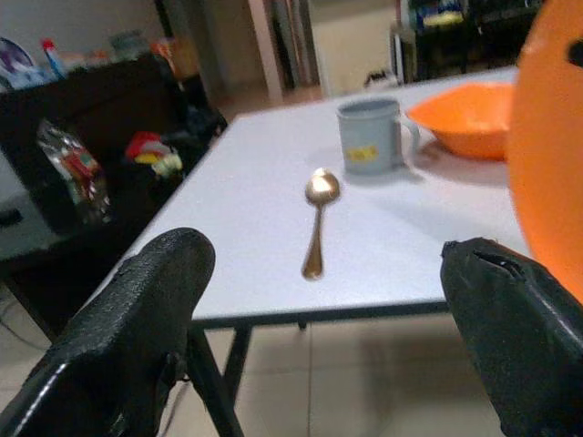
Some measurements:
Operator: In terms of depth, which comes first from the camera: the point at x=435, y=184 or the point at x=342, y=304? Reply in plain English.
Robot: Looks like the point at x=342, y=304.
Operator: In terms of depth, which comes first from the camera: the point at x=127, y=341 or the spoon at pixel x=319, y=218? Reply in plain English.
Robot: Looks like the point at x=127, y=341.
Operator: In terms of depth, which comes first from the camera: the point at x=308, y=224 or the point at x=332, y=386? Reply in plain English.
Robot: Looks like the point at x=308, y=224.
Operator: In terms of depth, which comes first from the camera: the point at x=529, y=313 or the point at x=416, y=192? Reply in plain English.
Robot: Looks like the point at x=529, y=313.
